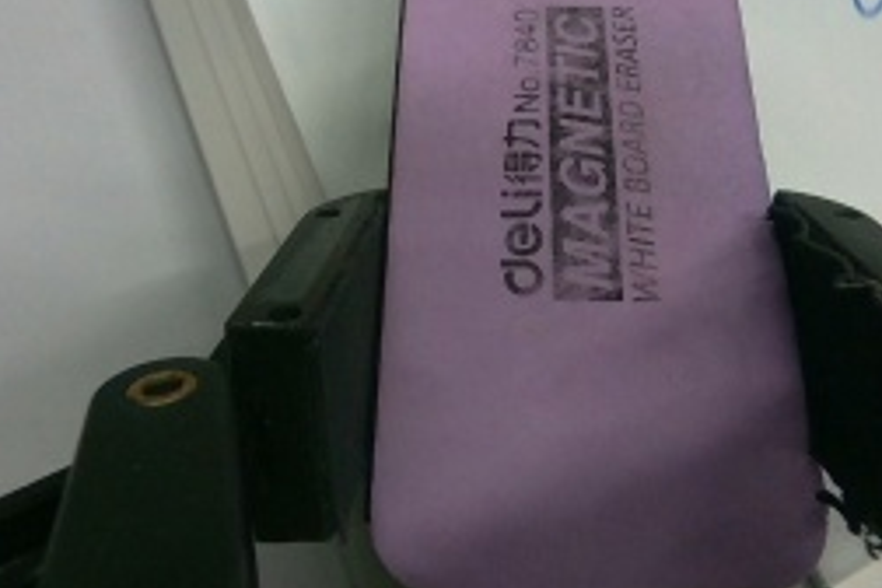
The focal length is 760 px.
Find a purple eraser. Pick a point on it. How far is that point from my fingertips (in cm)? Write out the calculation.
Where the fingertips would meet: pixel (572, 275), depth ≈ 11.4 cm
Purple eraser: pixel (596, 470), depth ≈ 8.4 cm
Forward = object depth - fingertip depth = 8.4 - 11.4 = -3.0 cm
Right of the fingertips ≈ 0.0 cm
Down from the fingertips ≈ 2.0 cm
Distance = √(forward² + right² + down²) = √((-3.0)² + 0.0² + 2.0²) = 3.6 cm
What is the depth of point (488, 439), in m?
0.085
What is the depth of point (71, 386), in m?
0.121
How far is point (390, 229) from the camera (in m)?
0.096
